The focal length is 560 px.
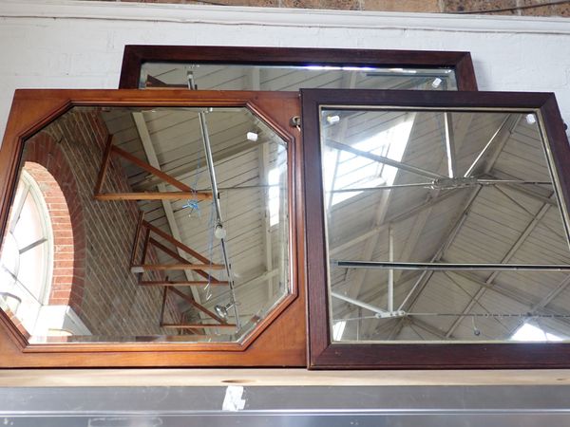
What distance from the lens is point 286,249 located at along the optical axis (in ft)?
5.08

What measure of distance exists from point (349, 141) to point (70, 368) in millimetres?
1018

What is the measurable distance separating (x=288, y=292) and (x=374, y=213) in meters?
0.51

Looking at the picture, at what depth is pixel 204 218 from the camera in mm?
2184

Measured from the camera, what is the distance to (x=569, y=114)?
1874mm

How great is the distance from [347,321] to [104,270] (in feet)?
3.69

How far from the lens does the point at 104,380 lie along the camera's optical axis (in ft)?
3.61

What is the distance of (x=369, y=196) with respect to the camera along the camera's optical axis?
5.96 ft

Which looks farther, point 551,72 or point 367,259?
point 551,72

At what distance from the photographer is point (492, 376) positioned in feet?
3.88

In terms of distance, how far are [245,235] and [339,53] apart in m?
0.72

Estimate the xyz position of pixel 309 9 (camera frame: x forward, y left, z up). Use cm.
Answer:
(205, -9, 74)

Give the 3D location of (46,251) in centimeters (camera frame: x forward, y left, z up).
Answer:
(187, 79, -13)

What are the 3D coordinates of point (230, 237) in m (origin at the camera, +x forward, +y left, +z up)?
(2.15, 0.21, -0.09)

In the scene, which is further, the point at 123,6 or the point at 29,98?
the point at 123,6

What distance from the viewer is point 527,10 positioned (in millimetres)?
2119

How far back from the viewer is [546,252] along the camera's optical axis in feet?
5.46

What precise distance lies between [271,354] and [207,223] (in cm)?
91

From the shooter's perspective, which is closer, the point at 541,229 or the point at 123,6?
the point at 541,229

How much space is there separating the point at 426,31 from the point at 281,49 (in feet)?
1.75

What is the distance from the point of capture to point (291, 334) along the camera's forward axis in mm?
1381
